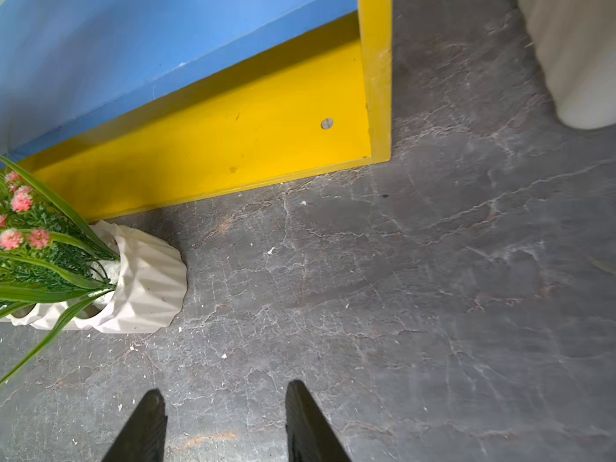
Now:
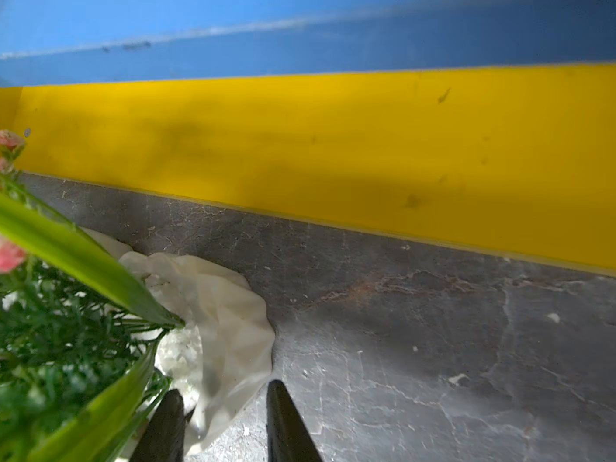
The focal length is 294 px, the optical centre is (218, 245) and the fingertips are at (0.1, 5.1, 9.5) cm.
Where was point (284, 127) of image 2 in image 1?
[172, 153]
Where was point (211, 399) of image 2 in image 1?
[147, 292]
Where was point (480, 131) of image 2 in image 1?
[254, 127]
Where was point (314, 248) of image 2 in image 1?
[199, 213]
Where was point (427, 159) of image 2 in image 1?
[236, 147]
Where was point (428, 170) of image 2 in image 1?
[237, 152]
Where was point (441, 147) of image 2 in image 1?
[240, 139]
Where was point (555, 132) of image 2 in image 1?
[281, 117]
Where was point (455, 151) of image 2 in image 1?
[246, 139]
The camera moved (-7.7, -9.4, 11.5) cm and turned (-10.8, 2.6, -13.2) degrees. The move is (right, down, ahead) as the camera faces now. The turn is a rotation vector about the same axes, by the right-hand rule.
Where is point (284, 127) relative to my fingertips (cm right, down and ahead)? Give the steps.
Same point in image 1: (172, 153)
Lens distortion: small
Without the rotation = (172, 153) rotated by (10.8, -2.6, 13.2) degrees = (185, 76)
Parallax in x = 185 − 284 = -99 px
Pixels from centre = 185 − 218 = -33 px
Depth = (focal length × move right − pixels from centre × move ahead) / parallax = (294 × (-7.7) − (-33) × 11.5) / (-99) = (-2263.8 − (-379.5)) / (-99) = -1884.3 / (-99) = 19.0 cm
Right of the camera ≈ 4.3 cm
Down from the camera ≈ -7.1 cm
From the fingertips = (right, down, depth) − fingertips = (4.3, -7.1, 19.0) − (0.1, 5.1, 9.5) = (4.2, -12.2, 9.5) cm
Between the fingers? no
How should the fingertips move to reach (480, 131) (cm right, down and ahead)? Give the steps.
Same point in image 1: (254, 127)
Lens distortion: small
Without the rotation = (254, 127) rotated by (10.8, -2.6, 13.2) degrees = (279, 70)
Parallax in x = 279 − 480 = -201 px
Pixels from centre = 279 − 218 = 61 px
Depth = (focal length × move right − pixels from centre × move ahead) / parallax = (294 × (-7.7) − 61 × 11.5) / (-201) = (-2263.8 − 701.5) / (-201) = -2965.3 / (-201) = 14.8 cm
Right of the camera ≈ 13.3 cm
Down from the camera ≈ -5.3 cm
From the fingertips = (right, down, depth) − fingertips = (13.3, -5.3, 14.8) − (0.1, 5.1, 9.5) = (13.2, -10.4, 5.3) cm
Between the fingers? no
